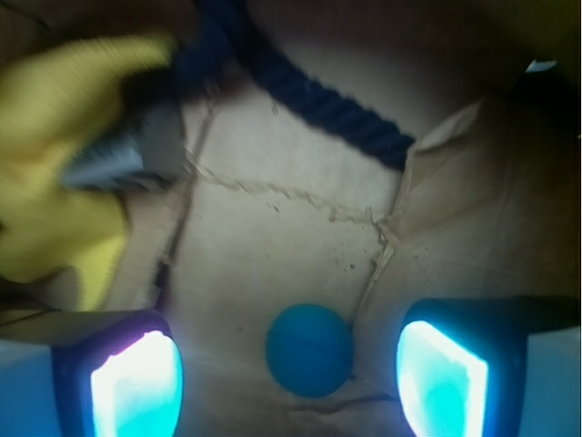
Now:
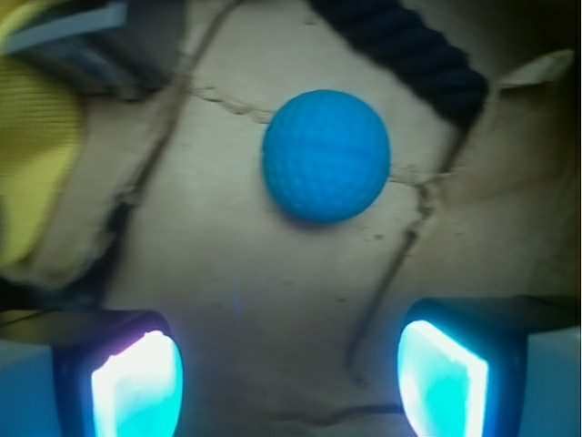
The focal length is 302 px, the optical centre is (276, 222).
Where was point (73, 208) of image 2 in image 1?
[128, 272]
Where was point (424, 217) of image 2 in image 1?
[383, 248]
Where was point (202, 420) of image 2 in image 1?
[238, 415]
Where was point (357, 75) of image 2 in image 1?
[317, 146]
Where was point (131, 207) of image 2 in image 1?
[168, 266]
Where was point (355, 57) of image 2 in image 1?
[313, 133]
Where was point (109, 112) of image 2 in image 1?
[143, 201]
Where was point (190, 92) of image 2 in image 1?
[198, 177]
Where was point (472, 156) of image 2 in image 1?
[411, 198]
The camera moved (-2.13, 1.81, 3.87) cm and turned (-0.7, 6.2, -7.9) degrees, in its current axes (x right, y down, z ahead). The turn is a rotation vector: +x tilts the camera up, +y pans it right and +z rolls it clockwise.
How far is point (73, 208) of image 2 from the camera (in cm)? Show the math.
In image 1: (128, 272)
Lens distortion: too large to triangulate
Depth by eye ≈ 11.1 cm
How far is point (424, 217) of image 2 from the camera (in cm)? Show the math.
In image 1: (383, 248)
Lens distortion: small
Corrected for the turn = (383, 248) rotated by (0.7, -6.2, 7.9) degrees = (343, 255)
Parallax in x = 343 - 424 = -81 px
Pixels from centre = 343 - 276 = 67 px
Depth = (focal length · move right - pixels from centre · move ahead) / parallax = (302 · (-2.13) - 67 · 3.87) / (-81) = (-643.26 - 259.29) / (-81) = -902.55 / (-81) = 11.1 cm
